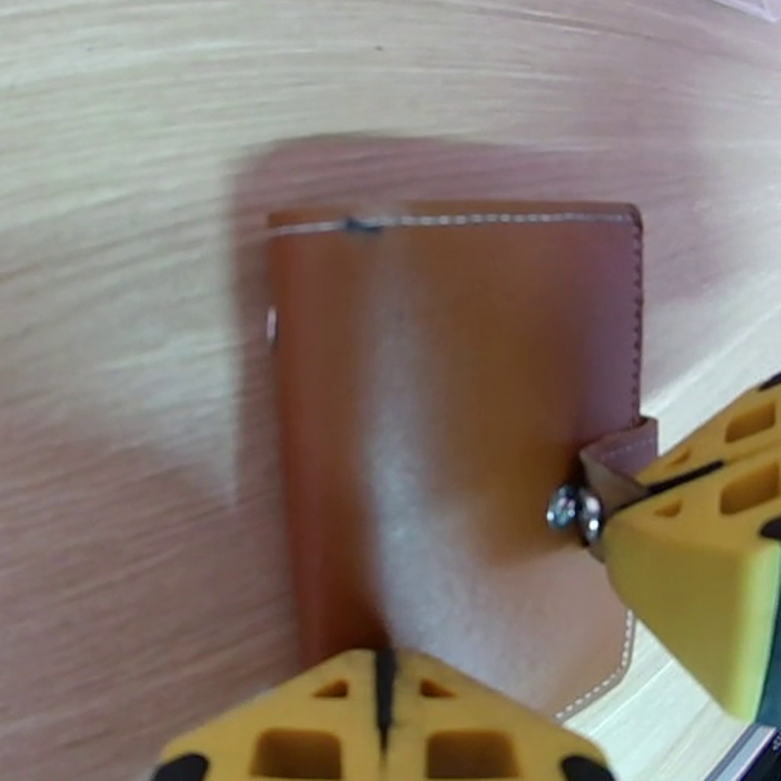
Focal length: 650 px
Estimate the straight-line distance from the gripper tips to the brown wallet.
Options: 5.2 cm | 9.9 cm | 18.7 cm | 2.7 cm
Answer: 5.2 cm
